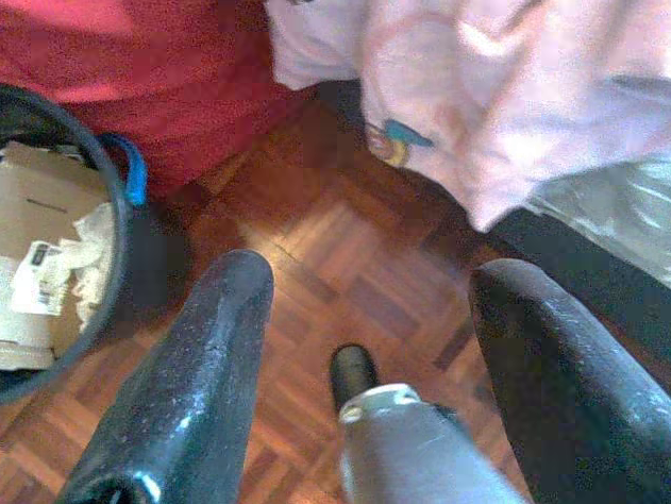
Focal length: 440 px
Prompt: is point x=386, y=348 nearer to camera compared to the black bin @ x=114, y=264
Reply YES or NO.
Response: NO

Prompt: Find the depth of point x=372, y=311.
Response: 0.65 m

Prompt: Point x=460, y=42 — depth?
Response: 0.29 m

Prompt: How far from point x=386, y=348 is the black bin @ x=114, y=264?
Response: 0.41 m

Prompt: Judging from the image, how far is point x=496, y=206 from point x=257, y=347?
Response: 0.33 m

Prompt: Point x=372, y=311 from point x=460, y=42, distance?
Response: 0.43 m

